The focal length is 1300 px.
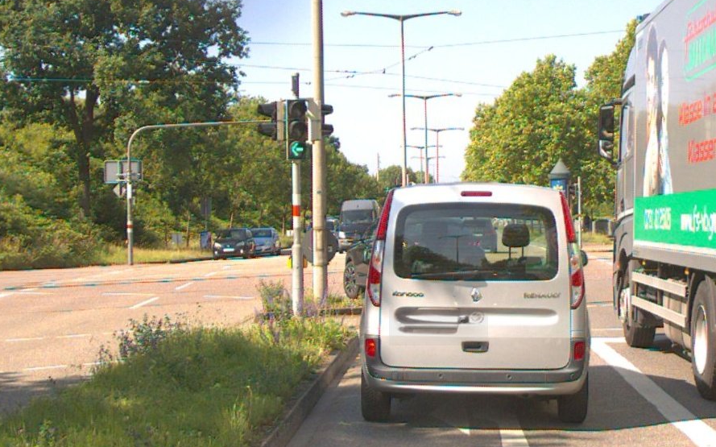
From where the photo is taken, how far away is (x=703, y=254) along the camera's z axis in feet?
37.2

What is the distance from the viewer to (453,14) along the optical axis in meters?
57.4

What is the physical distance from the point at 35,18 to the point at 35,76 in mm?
6724

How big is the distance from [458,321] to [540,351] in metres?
0.63

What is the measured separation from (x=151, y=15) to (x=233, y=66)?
789 cm

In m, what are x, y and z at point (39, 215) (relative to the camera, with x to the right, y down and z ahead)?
(-13.24, -0.34, 55.48)

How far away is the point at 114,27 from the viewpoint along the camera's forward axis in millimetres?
71615

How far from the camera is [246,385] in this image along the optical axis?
10211mm

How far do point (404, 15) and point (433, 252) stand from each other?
159ft

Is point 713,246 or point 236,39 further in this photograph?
point 236,39

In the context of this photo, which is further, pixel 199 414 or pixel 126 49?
pixel 126 49

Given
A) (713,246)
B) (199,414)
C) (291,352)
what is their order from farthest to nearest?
(291,352)
(713,246)
(199,414)

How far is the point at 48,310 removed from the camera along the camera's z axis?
25.6 meters

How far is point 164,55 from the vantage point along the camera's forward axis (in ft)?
236

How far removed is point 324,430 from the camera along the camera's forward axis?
9534 millimetres

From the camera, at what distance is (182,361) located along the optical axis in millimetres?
10946

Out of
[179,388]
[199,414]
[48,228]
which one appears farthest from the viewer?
[48,228]

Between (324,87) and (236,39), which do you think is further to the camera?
(236,39)

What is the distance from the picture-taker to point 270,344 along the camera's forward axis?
12895mm

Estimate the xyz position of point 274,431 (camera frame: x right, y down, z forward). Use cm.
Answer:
(-55, 131, 868)

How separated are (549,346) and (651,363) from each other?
5.18m

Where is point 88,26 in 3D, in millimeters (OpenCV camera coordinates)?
(-14190, -9958, 69939)

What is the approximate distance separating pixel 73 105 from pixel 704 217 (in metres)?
62.8
